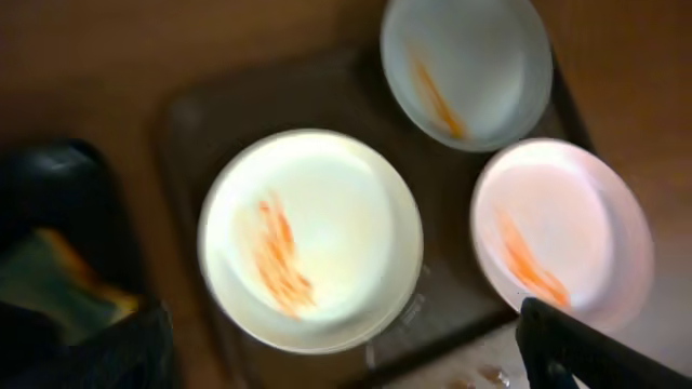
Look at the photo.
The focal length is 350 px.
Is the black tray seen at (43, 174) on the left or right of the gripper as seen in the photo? left
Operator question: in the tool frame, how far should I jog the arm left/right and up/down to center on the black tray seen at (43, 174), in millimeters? 240 left, 34 down
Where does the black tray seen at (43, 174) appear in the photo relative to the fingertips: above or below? above
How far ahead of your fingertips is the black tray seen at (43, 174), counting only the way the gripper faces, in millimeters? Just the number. 183
